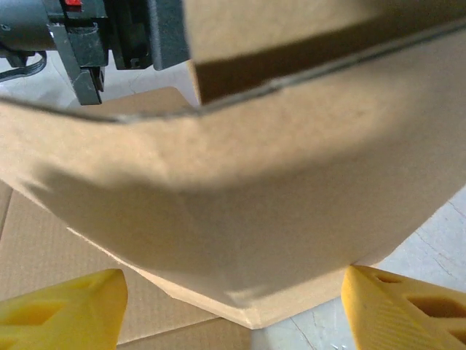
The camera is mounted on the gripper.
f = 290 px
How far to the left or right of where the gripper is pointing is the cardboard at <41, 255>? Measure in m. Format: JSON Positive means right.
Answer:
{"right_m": -0.122}
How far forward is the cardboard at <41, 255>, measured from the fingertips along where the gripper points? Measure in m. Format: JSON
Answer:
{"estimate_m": 0.071}
